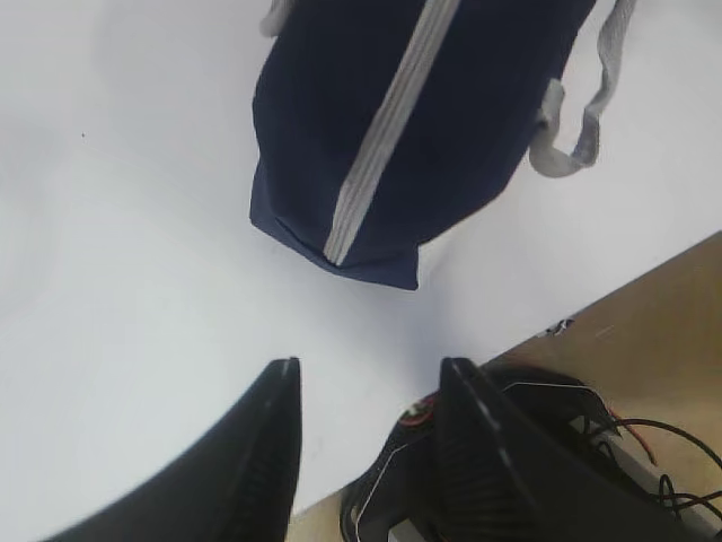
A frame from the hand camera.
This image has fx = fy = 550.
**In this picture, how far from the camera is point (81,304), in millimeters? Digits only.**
396

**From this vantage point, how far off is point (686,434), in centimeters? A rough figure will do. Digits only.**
118

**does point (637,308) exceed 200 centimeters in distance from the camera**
no

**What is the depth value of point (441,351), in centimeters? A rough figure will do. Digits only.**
42

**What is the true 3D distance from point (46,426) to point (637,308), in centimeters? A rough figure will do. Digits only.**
118

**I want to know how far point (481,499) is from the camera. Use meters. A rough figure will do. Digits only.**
0.09

